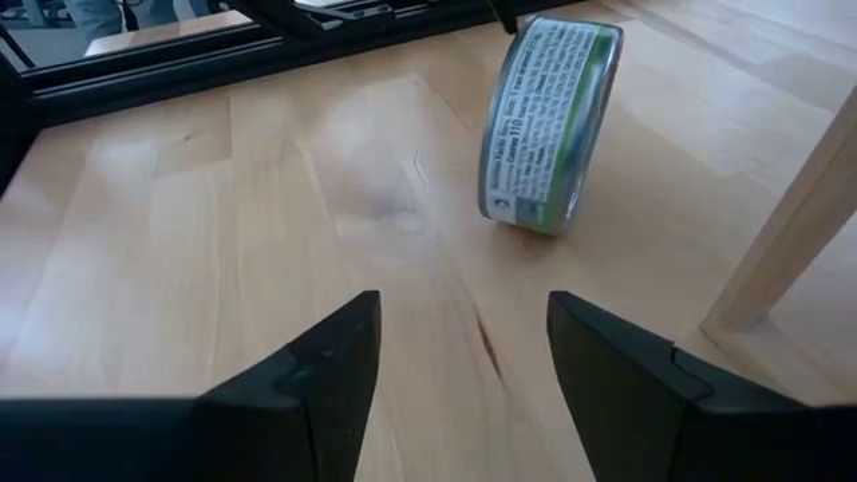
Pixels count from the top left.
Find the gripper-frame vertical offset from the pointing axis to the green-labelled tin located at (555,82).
up: 54 millimetres
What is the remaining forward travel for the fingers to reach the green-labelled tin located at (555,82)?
about 68 millimetres
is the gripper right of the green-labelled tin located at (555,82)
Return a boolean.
false
